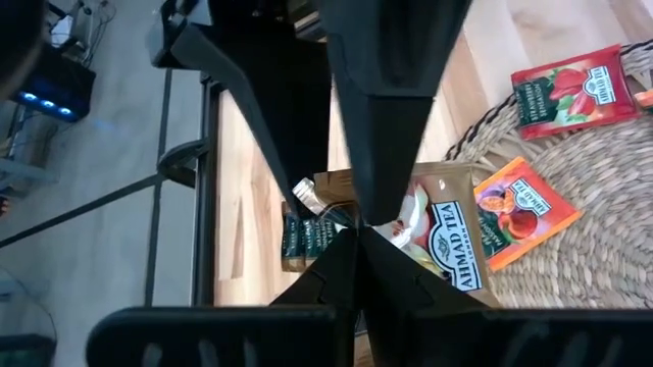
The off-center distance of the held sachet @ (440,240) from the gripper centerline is 2.7 centimetres to the right.
